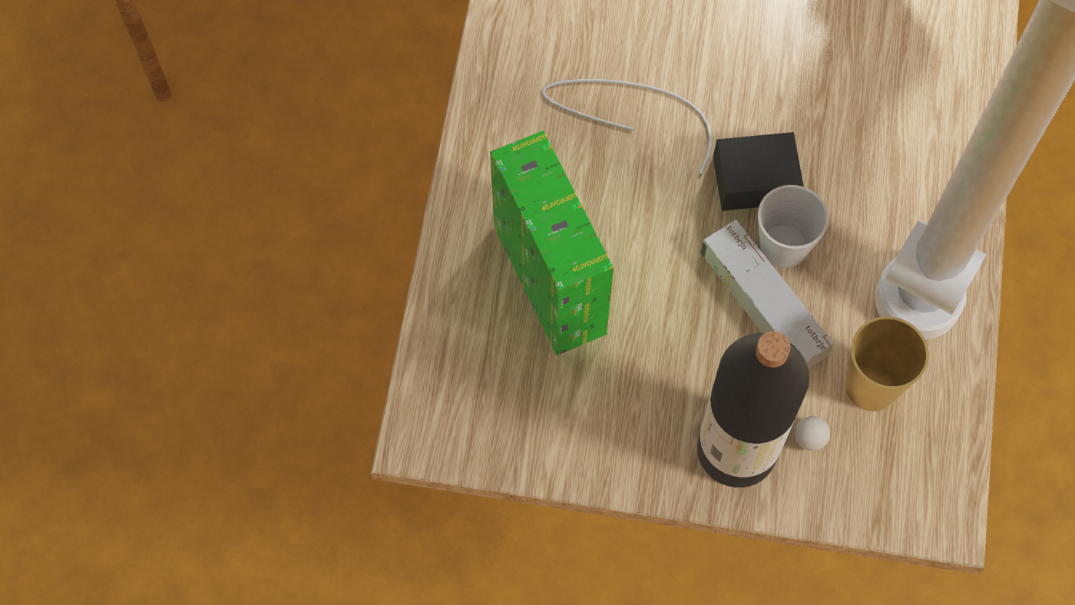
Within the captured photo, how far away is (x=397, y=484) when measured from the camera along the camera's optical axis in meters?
2.594

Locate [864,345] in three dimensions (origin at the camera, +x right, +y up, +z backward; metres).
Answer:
(0.355, -0.047, -1.832)

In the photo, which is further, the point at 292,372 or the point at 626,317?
the point at 292,372

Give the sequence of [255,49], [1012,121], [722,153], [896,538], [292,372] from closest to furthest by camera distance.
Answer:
1. [1012,121]
2. [896,538]
3. [722,153]
4. [292,372]
5. [255,49]

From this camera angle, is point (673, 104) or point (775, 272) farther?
point (673, 104)

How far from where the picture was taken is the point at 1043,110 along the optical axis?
57.33 inches

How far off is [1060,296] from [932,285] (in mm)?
1012

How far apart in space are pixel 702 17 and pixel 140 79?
1193 millimetres

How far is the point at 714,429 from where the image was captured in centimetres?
171.5

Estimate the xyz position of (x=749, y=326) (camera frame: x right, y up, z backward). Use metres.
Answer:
(0.238, -0.027, -1.899)

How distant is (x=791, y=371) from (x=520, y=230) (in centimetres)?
35.5

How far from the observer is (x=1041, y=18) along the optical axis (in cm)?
136.1

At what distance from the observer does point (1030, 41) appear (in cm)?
139.2

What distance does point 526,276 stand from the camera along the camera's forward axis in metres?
1.868

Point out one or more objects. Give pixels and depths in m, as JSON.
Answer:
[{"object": "box", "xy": [550, 242], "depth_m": 1.733}]

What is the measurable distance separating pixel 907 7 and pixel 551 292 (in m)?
0.637

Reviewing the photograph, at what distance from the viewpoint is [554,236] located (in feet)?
5.693

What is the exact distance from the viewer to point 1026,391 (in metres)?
2.652
